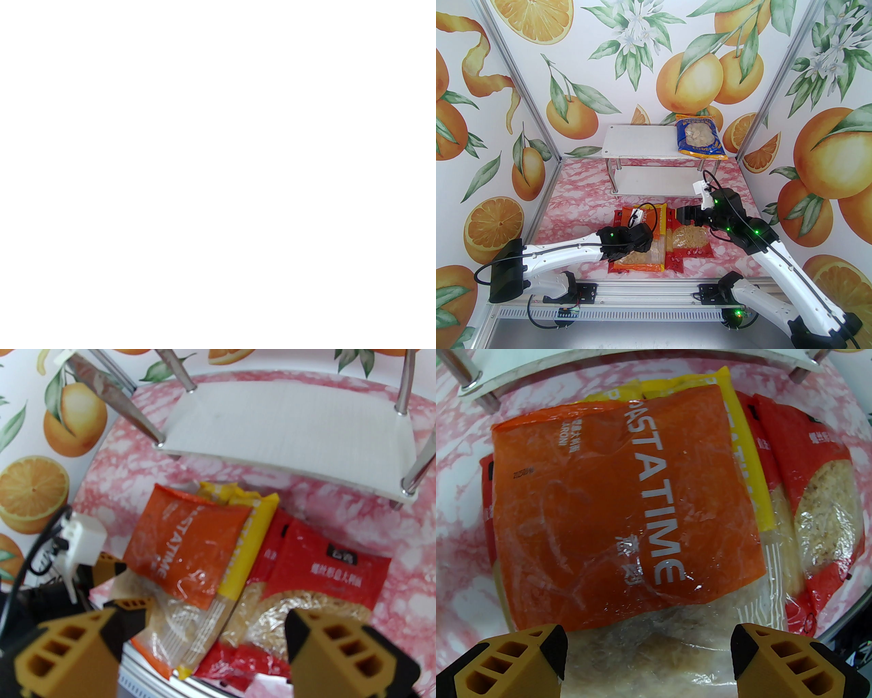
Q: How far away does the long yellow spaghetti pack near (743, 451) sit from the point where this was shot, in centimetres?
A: 16.1
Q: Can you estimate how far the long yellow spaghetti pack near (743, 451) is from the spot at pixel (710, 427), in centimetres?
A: 4.5
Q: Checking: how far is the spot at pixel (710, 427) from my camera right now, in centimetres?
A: 13.3
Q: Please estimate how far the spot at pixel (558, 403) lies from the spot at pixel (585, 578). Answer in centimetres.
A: 20.6
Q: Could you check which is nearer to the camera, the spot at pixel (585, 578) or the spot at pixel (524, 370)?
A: spot at pixel (585, 578)
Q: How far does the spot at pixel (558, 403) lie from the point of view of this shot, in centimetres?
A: 21.6
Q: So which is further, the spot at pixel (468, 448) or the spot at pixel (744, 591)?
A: spot at pixel (468, 448)
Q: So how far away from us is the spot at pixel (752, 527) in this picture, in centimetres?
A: 13.8
